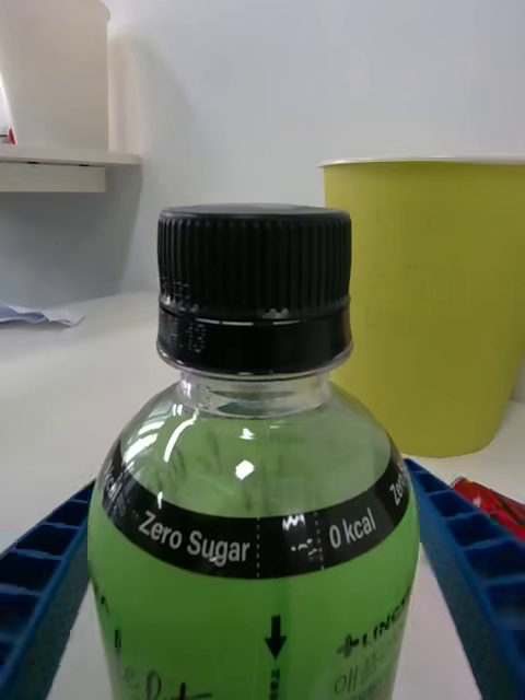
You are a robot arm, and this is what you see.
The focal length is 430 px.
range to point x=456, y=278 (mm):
295
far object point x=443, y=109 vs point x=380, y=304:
point x=443, y=109
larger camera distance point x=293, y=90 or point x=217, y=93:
point x=217, y=93
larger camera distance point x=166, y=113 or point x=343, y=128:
point x=166, y=113
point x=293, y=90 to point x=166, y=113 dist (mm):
283
